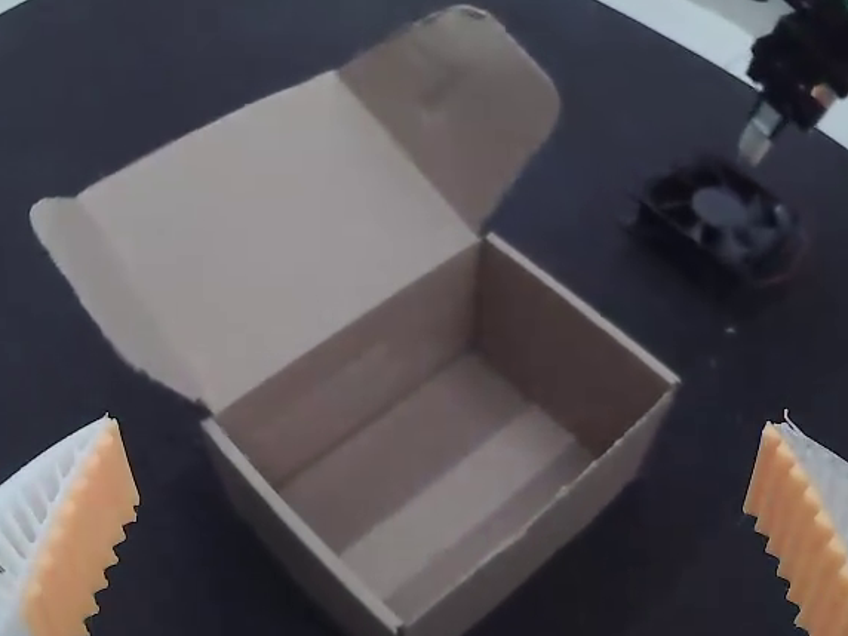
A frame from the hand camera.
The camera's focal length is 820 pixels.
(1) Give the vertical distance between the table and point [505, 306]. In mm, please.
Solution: Approx. 54 millimetres.
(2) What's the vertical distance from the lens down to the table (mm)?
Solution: Approx. 378 millimetres.
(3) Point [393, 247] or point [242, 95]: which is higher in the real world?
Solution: Point [393, 247].
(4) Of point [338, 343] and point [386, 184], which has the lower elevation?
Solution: Point [338, 343].
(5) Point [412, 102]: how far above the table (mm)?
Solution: Approx. 138 millimetres.
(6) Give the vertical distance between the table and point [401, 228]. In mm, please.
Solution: Approx. 98 millimetres.
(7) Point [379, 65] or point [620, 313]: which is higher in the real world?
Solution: Point [379, 65].
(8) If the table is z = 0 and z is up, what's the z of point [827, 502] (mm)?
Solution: Approx. 281 millimetres.
